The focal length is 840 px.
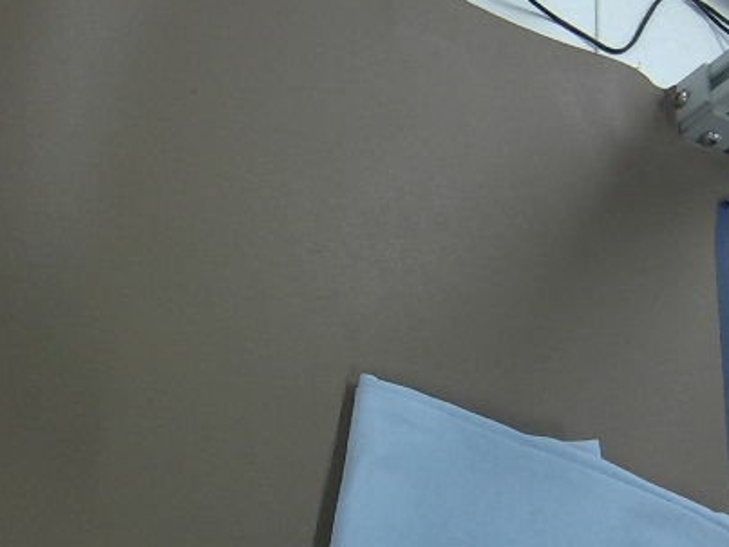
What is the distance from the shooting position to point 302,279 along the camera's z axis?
327mm

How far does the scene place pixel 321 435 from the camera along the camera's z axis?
30.4cm

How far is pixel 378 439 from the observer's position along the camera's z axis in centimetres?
31.3

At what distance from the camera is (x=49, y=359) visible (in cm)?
27.1

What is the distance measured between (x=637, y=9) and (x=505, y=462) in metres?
0.474

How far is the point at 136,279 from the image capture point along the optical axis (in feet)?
0.971

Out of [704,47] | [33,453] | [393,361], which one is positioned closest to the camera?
[33,453]

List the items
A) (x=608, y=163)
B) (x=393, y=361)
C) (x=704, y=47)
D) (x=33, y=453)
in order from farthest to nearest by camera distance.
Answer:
(x=704, y=47) > (x=608, y=163) > (x=393, y=361) > (x=33, y=453)

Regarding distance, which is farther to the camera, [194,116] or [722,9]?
[722,9]

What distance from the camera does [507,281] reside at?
0.374m

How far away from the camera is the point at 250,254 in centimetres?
32.1

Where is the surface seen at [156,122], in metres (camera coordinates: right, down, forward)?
(-0.081, -0.059, 0.327)

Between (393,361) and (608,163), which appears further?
(608,163)

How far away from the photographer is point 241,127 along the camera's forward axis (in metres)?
0.344

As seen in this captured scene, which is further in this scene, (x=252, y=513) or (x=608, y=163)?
(x=608, y=163)

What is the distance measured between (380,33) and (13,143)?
0.181m

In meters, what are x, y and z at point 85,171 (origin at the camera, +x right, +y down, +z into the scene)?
(-0.102, -0.038, 0.304)

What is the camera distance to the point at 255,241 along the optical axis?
1.066 feet

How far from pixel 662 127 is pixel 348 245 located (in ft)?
0.690

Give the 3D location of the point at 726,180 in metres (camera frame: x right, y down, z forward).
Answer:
(0.191, -0.049, 0.469)

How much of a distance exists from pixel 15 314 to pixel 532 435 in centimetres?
20.5

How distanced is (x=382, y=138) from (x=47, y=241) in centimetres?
15.5

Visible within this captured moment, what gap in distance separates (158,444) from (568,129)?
0.862 feet
